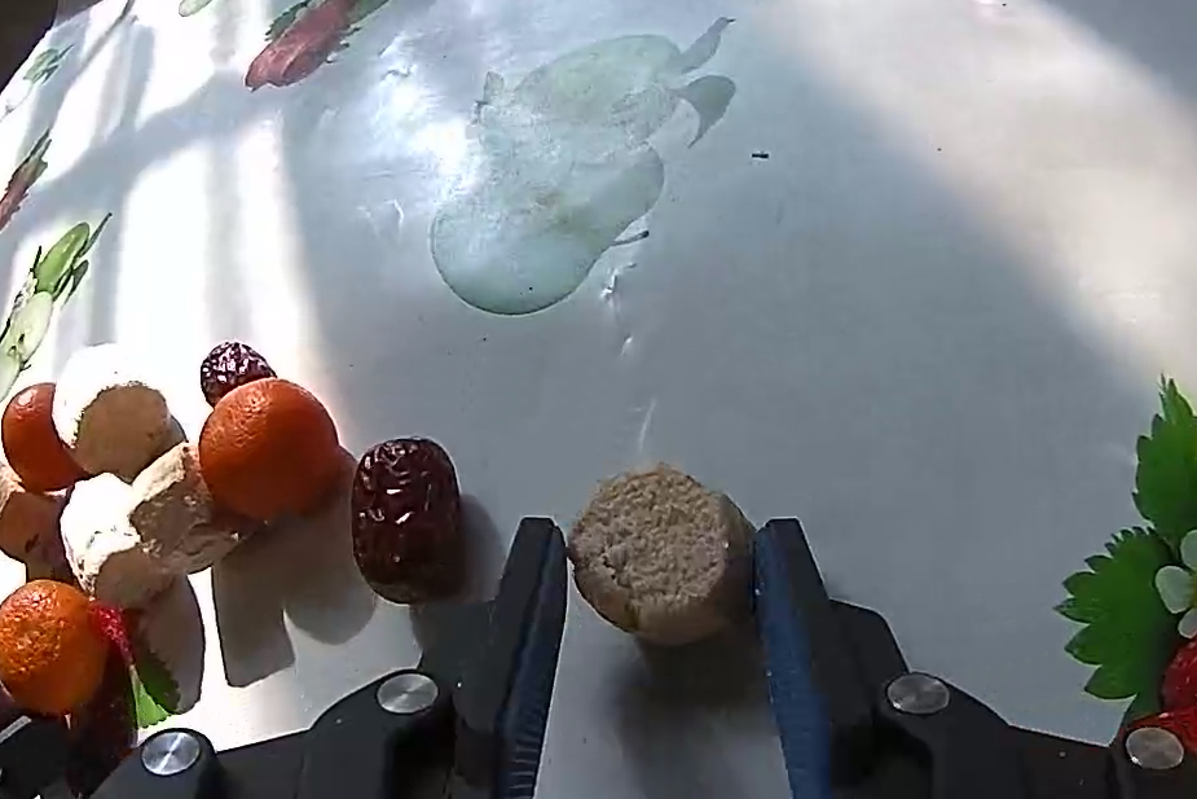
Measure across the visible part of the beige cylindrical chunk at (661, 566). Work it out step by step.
True size ≈ 2.6 cm
Opposite edges: (620, 630), (712, 489)
Size in pixels = √((712 − 620)² + (630 − 489)²) = 168 px
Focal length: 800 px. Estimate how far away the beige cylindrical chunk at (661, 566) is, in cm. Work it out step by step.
Distance from the camera = focal length × true size / size in pixels = 800 × 2.6 / 168 = 12.4 cm
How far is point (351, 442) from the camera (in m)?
0.171
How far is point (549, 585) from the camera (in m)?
0.102
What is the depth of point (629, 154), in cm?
18.8
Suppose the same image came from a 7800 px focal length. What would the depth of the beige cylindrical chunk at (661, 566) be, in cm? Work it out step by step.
Distance from the camera = focal length × true size / size in pixels = 7800 × 2.6 / 168 = 120.7 cm
